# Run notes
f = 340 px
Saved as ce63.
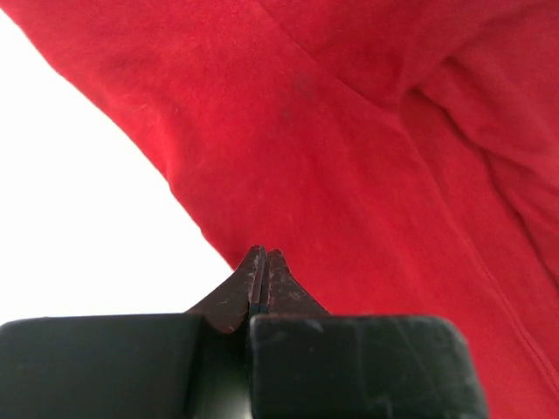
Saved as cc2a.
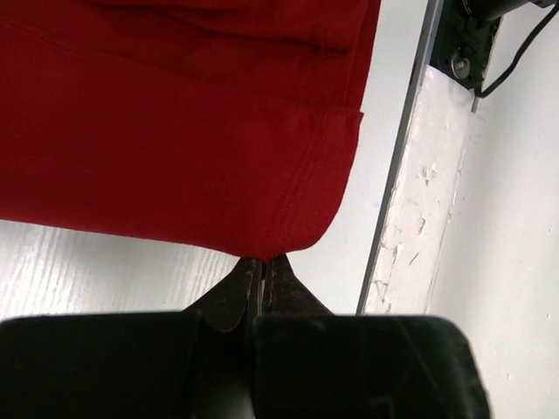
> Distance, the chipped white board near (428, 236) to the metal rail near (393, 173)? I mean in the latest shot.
84 mm
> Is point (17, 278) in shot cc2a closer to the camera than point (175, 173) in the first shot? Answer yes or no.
no
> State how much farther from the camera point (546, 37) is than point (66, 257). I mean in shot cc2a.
239 mm
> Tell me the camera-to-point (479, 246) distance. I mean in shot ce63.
183 mm
